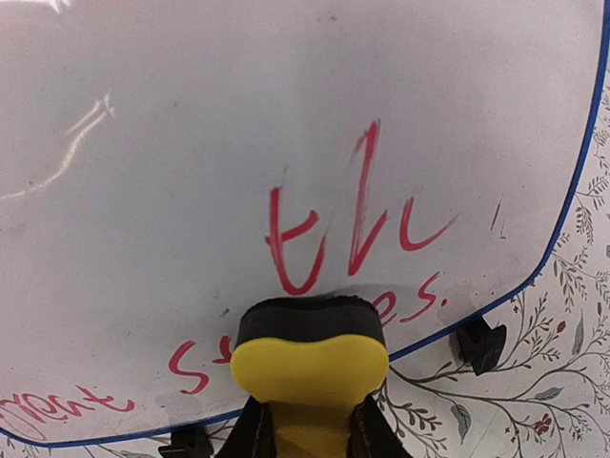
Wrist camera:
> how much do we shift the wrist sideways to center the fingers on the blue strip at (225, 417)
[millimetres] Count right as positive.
-37
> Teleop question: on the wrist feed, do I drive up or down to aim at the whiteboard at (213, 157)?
up
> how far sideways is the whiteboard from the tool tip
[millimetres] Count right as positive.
-19
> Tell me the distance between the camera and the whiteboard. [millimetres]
57
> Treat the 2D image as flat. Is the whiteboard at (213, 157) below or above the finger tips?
above
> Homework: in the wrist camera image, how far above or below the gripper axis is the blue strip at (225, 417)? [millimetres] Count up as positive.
-41
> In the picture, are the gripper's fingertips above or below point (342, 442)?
above
